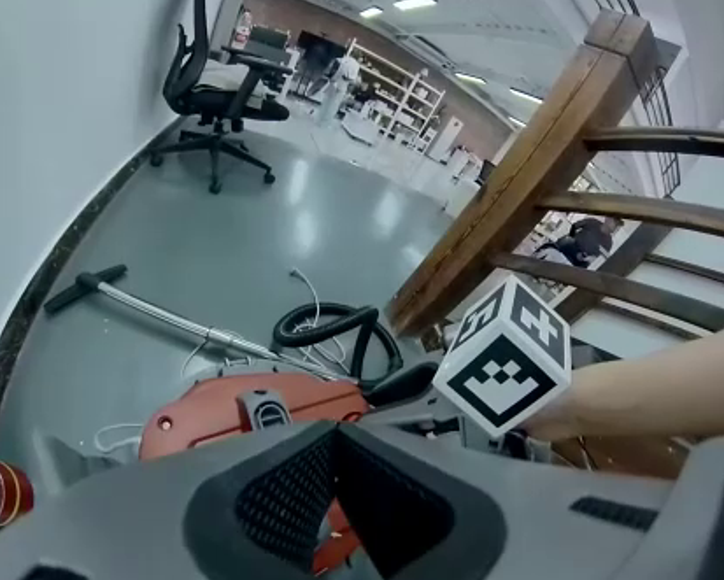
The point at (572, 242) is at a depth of 290 cm.
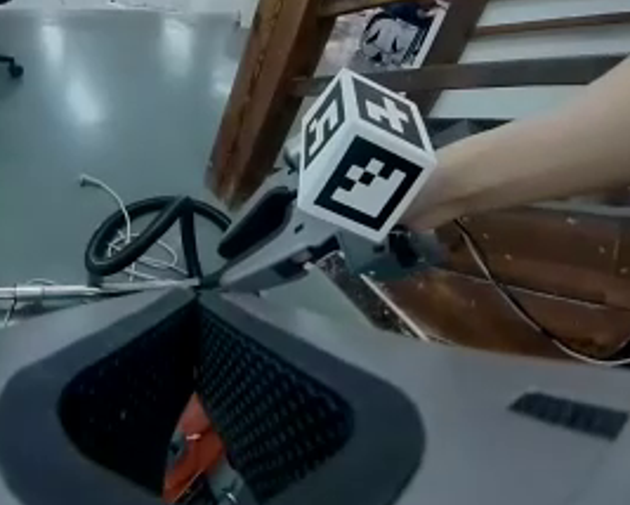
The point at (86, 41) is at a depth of 145 cm.
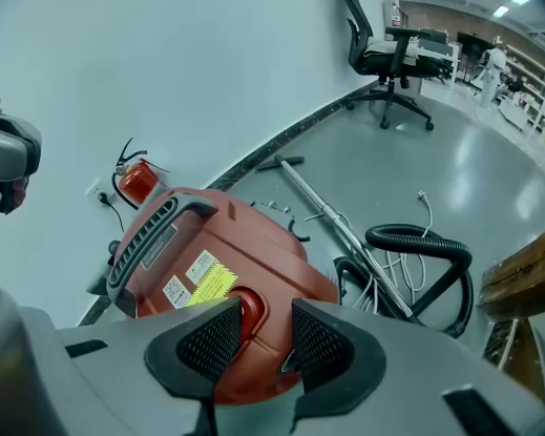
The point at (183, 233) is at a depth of 16 cm.
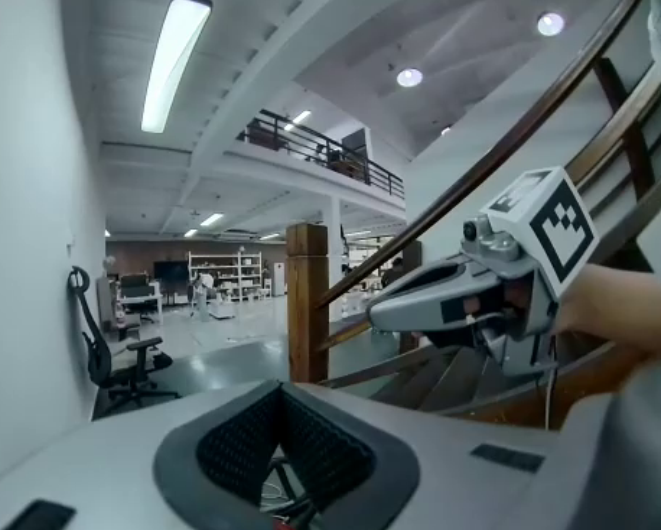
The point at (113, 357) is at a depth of 90 cm.
